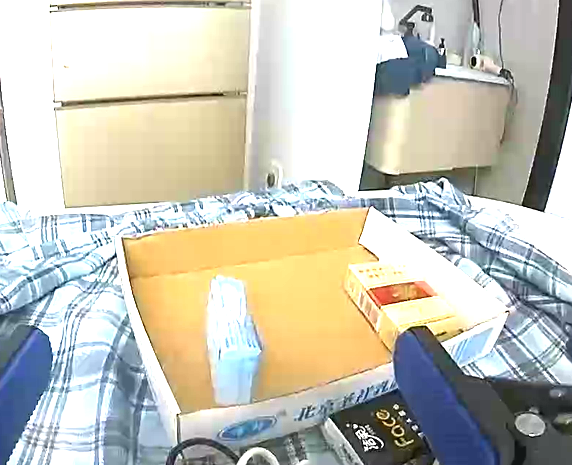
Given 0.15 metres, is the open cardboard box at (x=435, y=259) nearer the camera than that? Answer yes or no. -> No.
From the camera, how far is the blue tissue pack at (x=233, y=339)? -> Approx. 0.238 metres.
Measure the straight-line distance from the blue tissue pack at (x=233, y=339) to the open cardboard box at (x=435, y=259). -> Approx. 0.199 metres.
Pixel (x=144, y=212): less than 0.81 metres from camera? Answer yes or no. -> Yes.
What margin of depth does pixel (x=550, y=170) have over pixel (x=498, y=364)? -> Approx. 1.581 metres.
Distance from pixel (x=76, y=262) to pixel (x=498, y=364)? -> Approx. 0.348 metres.
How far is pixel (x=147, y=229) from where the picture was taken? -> Approx. 0.408 metres.
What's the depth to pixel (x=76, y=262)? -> Approx. 0.344 metres.
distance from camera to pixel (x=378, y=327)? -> Approx. 0.322 metres.
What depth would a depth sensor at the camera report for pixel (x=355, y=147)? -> Approx. 1.545 metres.
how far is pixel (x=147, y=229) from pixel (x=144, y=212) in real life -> Approx. 0.048 metres.
